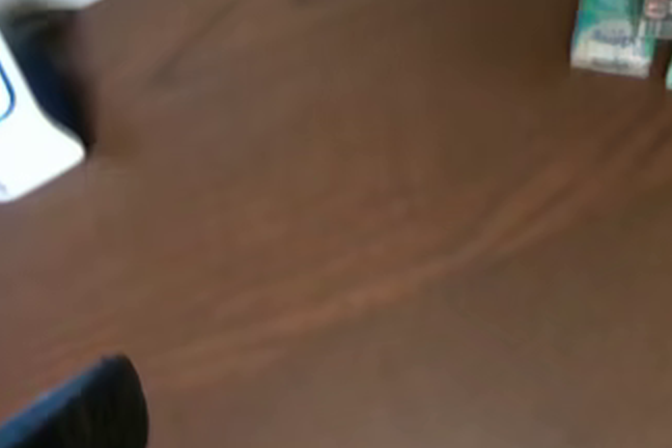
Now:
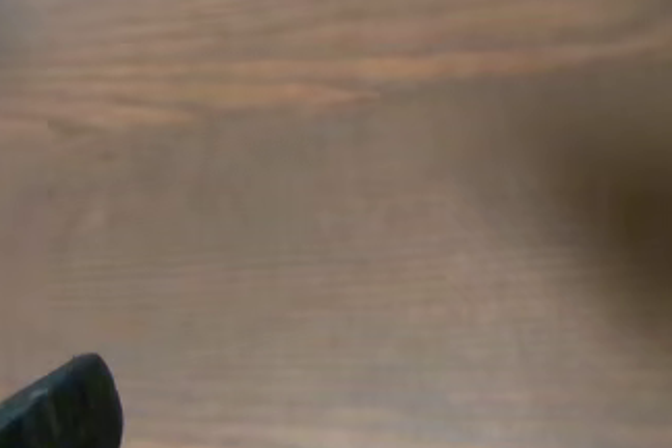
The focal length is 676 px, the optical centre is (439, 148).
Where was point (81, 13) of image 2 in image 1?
[16, 340]
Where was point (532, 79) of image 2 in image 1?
[408, 298]
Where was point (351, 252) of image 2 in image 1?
out of view
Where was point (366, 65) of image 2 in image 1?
[281, 321]
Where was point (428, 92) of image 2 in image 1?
[336, 330]
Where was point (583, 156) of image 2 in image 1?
[463, 349]
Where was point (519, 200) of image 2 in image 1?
[430, 397]
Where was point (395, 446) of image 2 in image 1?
out of view
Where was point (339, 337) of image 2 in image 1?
out of view
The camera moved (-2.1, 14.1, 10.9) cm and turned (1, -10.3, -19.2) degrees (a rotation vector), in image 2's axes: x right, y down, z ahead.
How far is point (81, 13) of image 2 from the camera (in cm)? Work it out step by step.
Same point in image 1: (16, 340)
Lens distortion: small
Corrected for the turn = (16, 340) rotated by (-1, 10.3, 19.2) degrees = (130, 216)
Parallax in y = 216 − 13 = 203 px
Pixels from centre = 216 − 148 = 68 px
Depth = (focal length × move down − pixels from centre × move ahead) ÷ parallax = (676 × 14.1 − 68 × 10.9) ÷ 203 = (9531.6 − 741.2) ÷ 203 = 8790.4 ÷ 203 = 43.3 cm
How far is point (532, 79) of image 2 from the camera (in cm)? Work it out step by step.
Same point in image 1: (408, 298)
Lens distortion: small
Corrected for the turn = (408, 298) rotated by (-1, 10.3, 19.2) degrees = (478, 312)
Parallax in y = 312 − 79 = 233 px
Pixels from centre = 312 − 148 = 164 px
Depth = (focal length × move down − pixels from centre × move ahead) ÷ parallax = (676 × 14.1 − 164 × 10.9) ÷ 233 = (9531.6 − 1787.6) ÷ 233 = 7744 ÷ 233 = 33.2 cm
